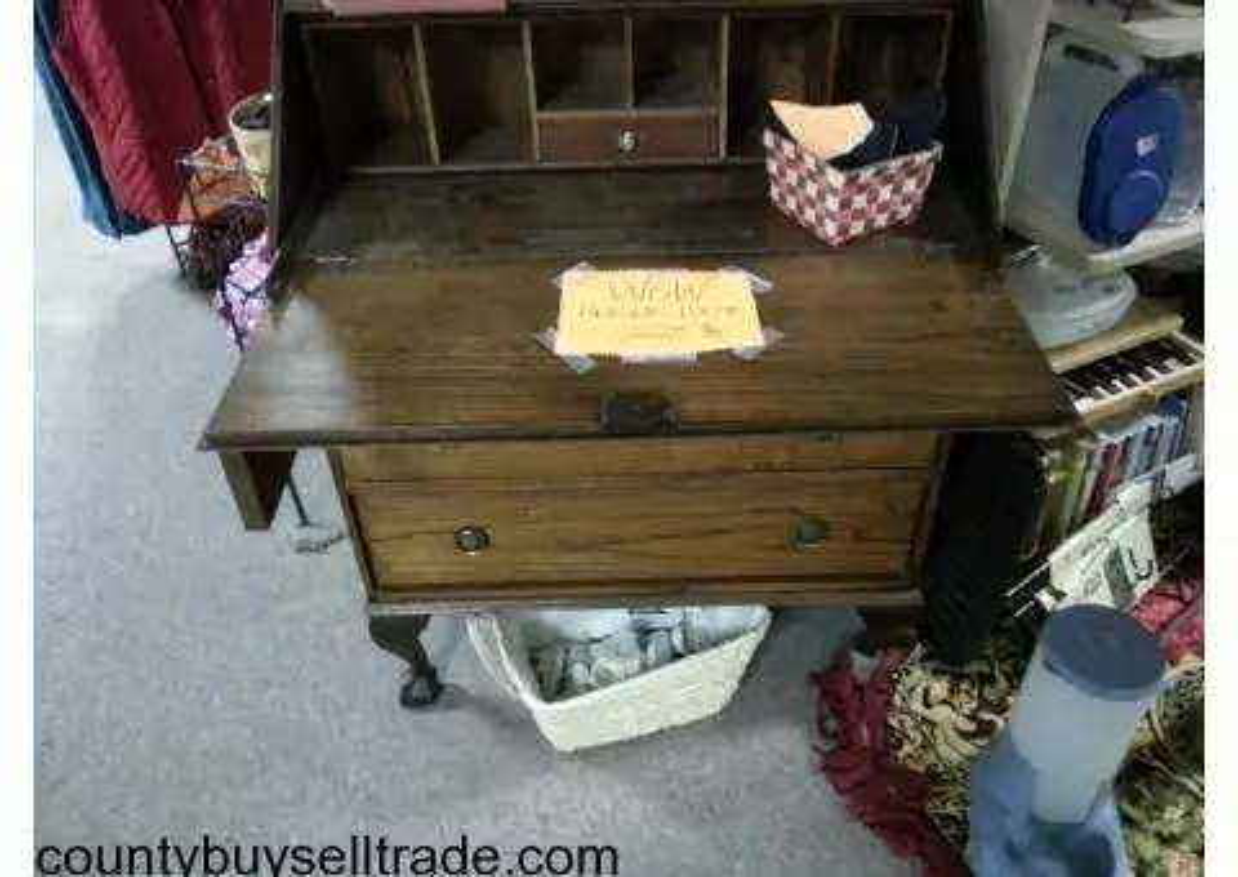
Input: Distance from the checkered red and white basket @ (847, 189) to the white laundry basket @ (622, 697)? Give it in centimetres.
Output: approx. 67.2 centimetres
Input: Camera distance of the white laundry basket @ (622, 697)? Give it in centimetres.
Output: approx. 163.2 centimetres
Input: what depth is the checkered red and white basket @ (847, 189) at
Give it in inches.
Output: approx. 56.4 inches
